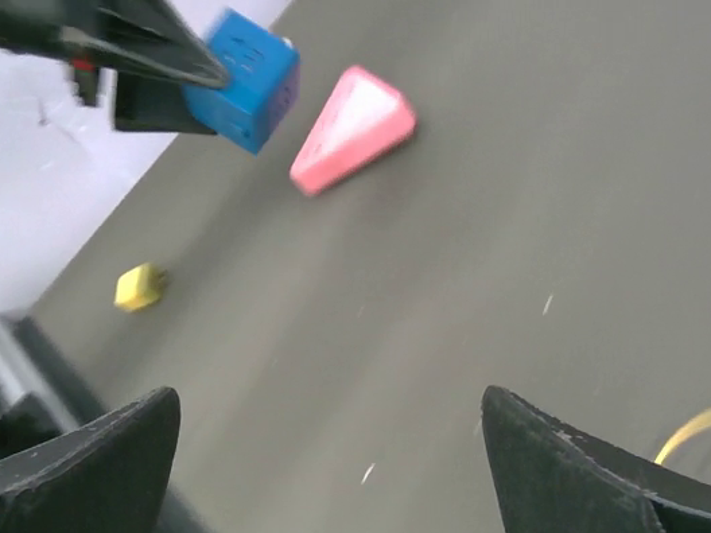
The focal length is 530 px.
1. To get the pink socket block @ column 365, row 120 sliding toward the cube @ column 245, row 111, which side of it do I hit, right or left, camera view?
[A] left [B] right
B
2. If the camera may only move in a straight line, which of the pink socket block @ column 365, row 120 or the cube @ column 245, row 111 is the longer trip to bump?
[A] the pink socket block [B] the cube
A
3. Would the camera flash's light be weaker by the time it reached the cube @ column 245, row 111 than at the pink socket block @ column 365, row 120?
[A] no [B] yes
A
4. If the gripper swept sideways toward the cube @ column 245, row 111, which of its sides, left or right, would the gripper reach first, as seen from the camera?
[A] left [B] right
B
